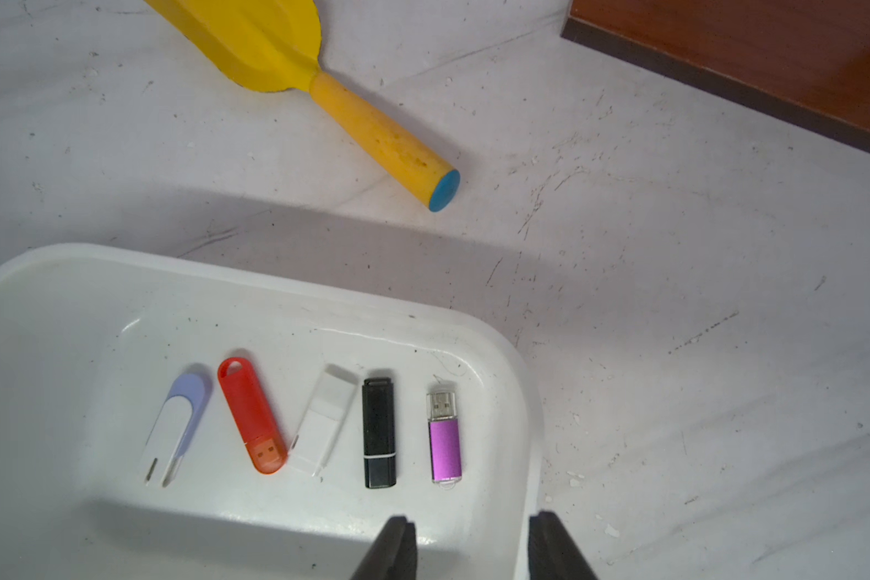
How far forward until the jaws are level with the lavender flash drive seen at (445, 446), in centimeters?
about 10.0 cm
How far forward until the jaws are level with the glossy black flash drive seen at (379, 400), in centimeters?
about 10.8 cm
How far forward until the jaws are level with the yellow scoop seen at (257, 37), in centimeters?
about 20.5 cm
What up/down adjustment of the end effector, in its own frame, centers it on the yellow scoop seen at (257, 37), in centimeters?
up by 13.2 cm
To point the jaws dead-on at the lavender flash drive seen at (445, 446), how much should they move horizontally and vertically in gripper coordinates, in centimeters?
left by 1.6 cm, down by 6.7 cm
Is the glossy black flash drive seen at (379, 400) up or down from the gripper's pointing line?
down
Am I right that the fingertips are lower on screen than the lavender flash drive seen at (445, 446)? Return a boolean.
true
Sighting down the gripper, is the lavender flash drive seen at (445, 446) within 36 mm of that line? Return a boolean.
false
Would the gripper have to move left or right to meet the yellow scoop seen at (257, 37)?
left
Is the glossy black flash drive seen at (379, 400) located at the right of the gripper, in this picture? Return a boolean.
false
